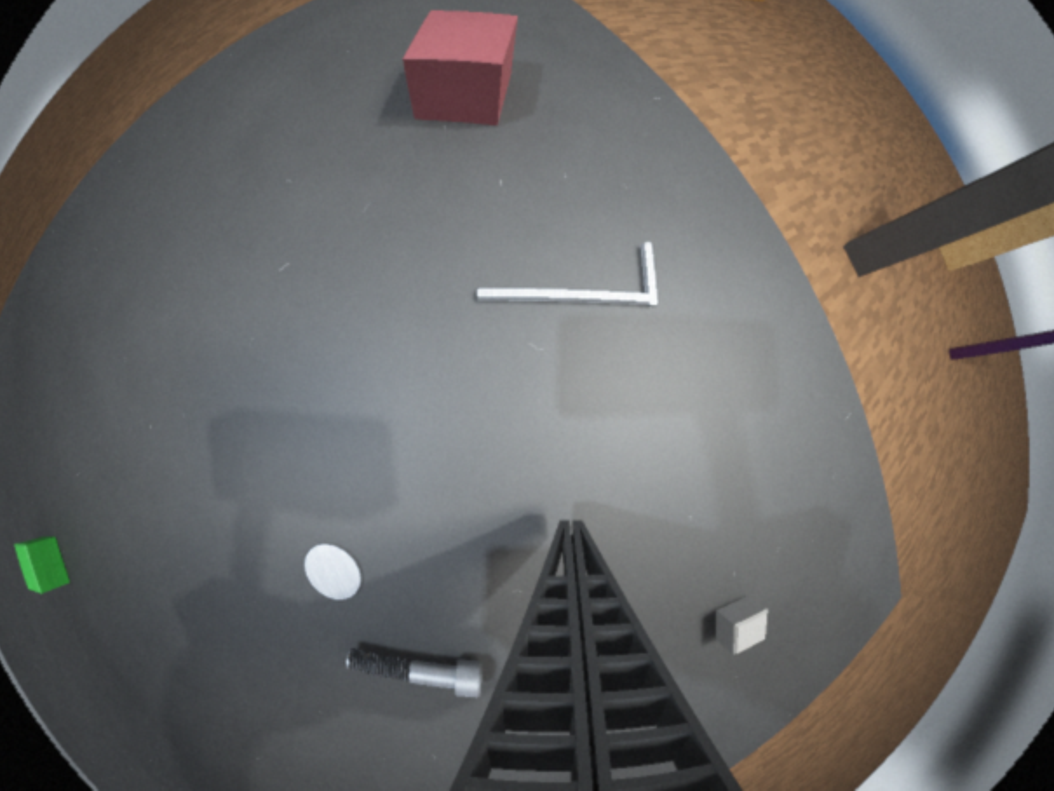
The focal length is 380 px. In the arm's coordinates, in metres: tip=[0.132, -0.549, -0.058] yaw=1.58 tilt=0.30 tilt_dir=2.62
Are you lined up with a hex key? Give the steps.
Hex key: at (581, 293)
Where the gripper would land: (559, 517)
Gap right in the picture ~ 0.006 m
Gap up in the picture ~ 0.080 m
Picture right, in the arm's axes = (cos(yaw), sin(yaw)) = (cos(1.58), sin(1.58)) = (-0.009, 1.000)
Picture up, in the arm's axes = (-sin(yaw), cos(yaw)) = (-1.000, -0.009)
Move = gap right * picture right + gap up * picture up = 0.006 * (-0.009, 1.000) + 0.080 * (-1.000, -0.009) = (-0.080, 0.005) m
New position = tip + move = (0.132, -0.549) + (-0.080, 0.005) = (0.052, -0.544) m
Distance to move = sqrt((-0.080)**2 + 0.005**2) = 0.080 m
Lined up (within 0.02 m)? 0.080 >= 0.02, so no
